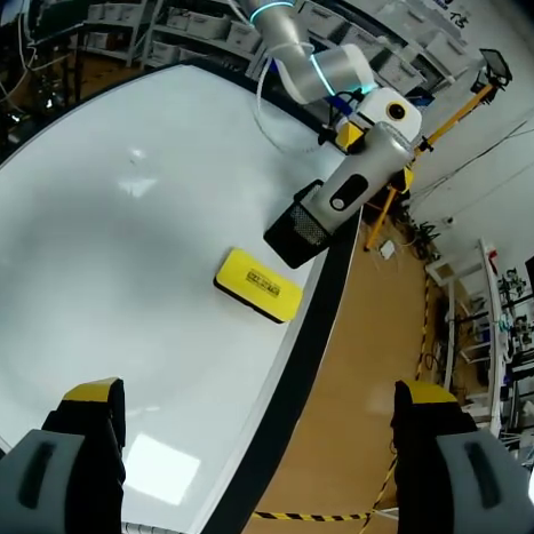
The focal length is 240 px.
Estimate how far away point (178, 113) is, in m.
0.387
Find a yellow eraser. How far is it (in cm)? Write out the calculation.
Position in the image: (245, 279)
Endpoints: (223, 265), (296, 310)
Apparent span = √((296 - 223)² + (310 - 265)²) = 86 px
Actual span ≈ 10.8 cm
Depth = focal length · actual span / apparent span = 240 · 10.8 / 86 = 30.1 cm
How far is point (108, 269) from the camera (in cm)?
24.8
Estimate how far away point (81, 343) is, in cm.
20.7
